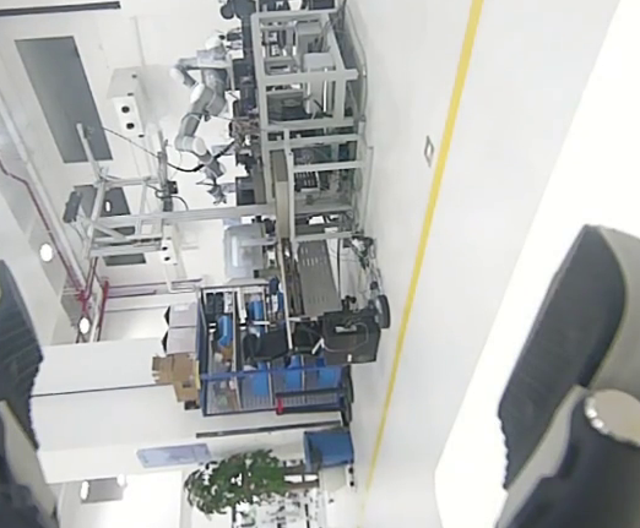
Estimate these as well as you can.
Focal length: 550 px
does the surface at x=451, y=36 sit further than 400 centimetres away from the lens no
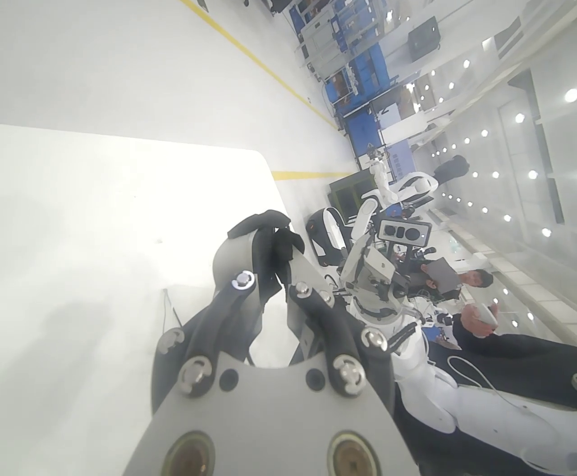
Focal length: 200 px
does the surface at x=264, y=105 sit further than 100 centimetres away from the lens yes
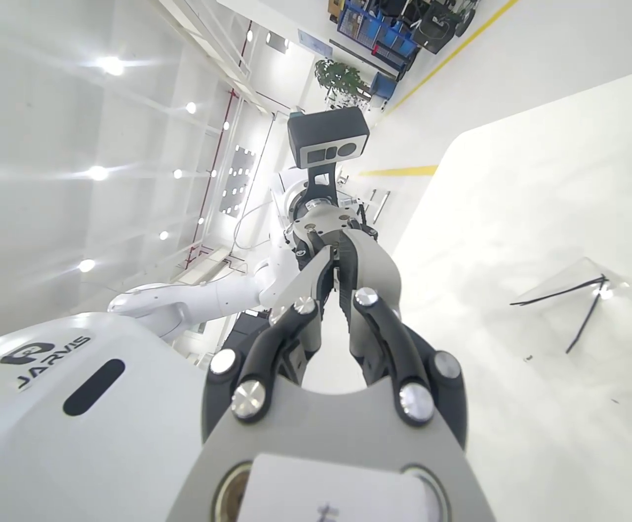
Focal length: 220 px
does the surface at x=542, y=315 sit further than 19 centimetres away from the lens yes
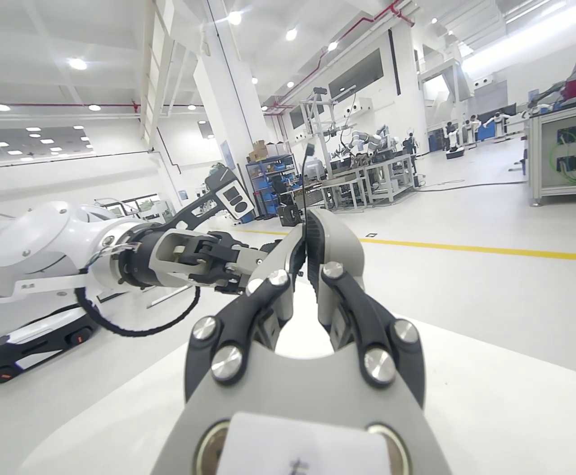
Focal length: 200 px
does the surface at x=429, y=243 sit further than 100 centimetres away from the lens yes
